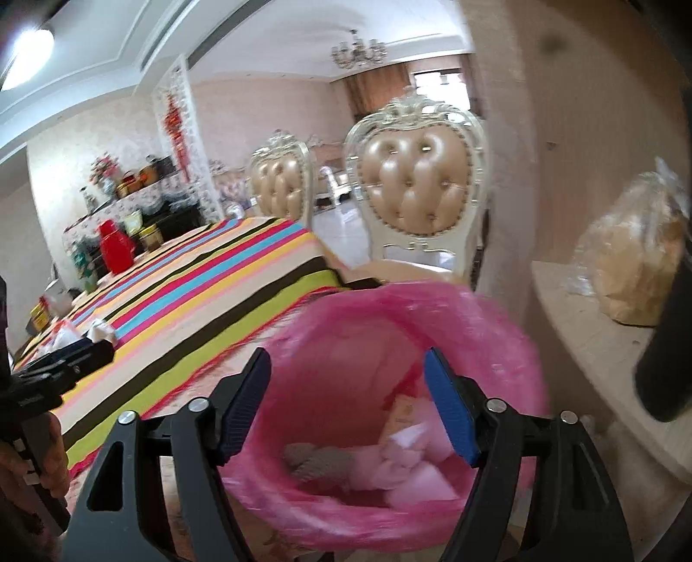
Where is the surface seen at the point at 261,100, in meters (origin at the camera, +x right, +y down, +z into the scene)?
(-1.421, -3.021, 3.401)

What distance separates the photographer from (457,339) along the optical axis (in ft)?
0.79

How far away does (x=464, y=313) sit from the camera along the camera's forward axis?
228 mm

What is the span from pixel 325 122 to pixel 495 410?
5.66 m

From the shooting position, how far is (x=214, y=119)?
288.3 centimetres

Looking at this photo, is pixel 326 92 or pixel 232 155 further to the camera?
pixel 326 92

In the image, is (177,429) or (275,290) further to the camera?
(275,290)

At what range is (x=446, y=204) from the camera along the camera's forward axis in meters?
0.79

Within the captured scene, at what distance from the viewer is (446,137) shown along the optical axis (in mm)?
711

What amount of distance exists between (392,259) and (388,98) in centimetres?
497.0

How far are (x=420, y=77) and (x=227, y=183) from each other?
13.199ft

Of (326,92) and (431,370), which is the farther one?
(326,92)

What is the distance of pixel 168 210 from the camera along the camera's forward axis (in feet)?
7.73

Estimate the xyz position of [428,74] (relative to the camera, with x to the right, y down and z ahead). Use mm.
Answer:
(1508, -3983, 3690)

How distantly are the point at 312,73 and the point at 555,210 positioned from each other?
5.38m

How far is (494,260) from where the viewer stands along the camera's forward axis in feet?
1.04

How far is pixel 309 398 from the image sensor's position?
22.0cm

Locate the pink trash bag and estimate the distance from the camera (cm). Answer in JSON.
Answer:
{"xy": [489, 329], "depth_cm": 20.5}
